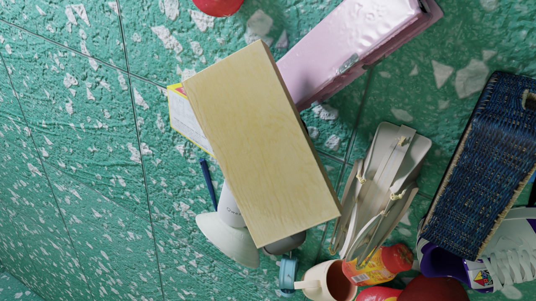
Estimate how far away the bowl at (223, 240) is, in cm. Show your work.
Edge pixels: (195, 217), (259, 263)
True size ≈ 17.4 cm
Apparent size = sqrt((259 - 195)^2 + (263 - 217)^2) = 79 px
Focal length ≈ 380 px
Depth = focal length * true size / apparent size = 380 * 17.4 / 79 = 83.7 cm
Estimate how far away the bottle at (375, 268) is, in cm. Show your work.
Edge pixels: (346, 277), (412, 254)
True size ≈ 13.0 cm
Apparent size = sqrt((412 - 346)^2 + (277 - 254)^2) = 70 px
Depth = focal length * true size / apparent size = 380 * 13.0 / 70 = 70.6 cm
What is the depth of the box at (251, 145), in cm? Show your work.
Edge pixels: (221, 59), (300, 232)
True size ≈ 27.6 cm
Apparent size = sqrt((300 - 221)^2 + (232 - 59)^2) = 190 px
Depth = focal length * true size / apparent size = 380 * 27.6 / 190 = 55.2 cm
